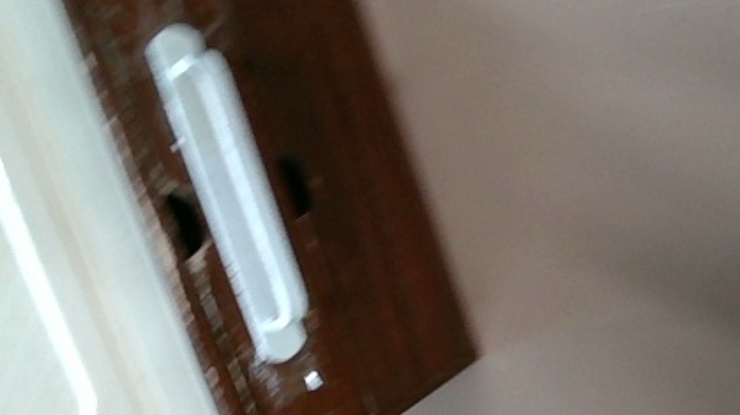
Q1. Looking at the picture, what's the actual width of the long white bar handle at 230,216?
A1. approx. 0.043 m

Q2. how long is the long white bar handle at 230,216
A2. approx. 0.211 m

